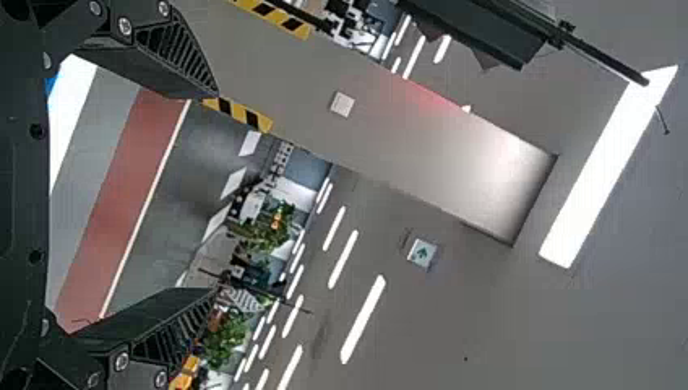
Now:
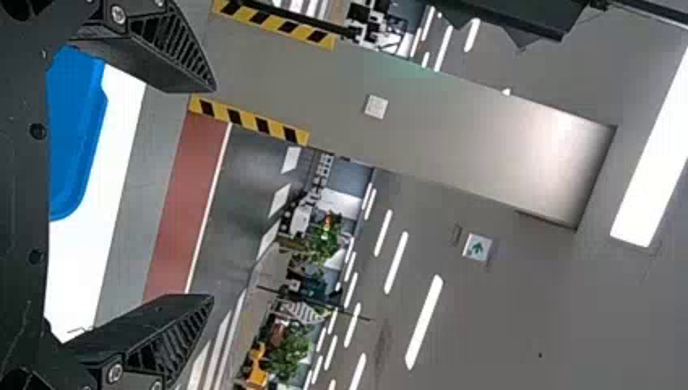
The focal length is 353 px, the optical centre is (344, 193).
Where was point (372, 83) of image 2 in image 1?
[341, 81]
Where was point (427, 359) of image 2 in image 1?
[362, 356]
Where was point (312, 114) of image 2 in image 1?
[277, 102]
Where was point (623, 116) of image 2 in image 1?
[565, 146]
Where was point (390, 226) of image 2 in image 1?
[341, 223]
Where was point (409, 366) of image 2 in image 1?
[344, 361]
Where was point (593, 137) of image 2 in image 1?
[536, 162]
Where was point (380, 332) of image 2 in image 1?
[319, 326]
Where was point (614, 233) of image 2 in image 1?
[542, 252]
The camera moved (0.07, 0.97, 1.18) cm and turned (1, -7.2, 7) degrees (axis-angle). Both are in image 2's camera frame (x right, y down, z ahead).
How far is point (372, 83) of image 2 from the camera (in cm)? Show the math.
Same point in image 1: (341, 81)
Lens distortion: small
With the camera's turn undone = (341, 81) rotated by (-1, 7.2, -7) degrees = (372, 86)
Parallax in y = 86 − 83 = 3 px, too small to triangulate
Estimated depth ≈ 219.3 cm
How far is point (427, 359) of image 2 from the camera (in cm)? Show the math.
Same point in image 1: (362, 356)
Lens distortion: small
With the camera's turn undone = (362, 356) rotated by (-1, 7.2, -7) degrees = (428, 360)
Parallax in x = 428 − 427 = 1 px, too small to triangulate
Estimated depth ≈ 390.1 cm
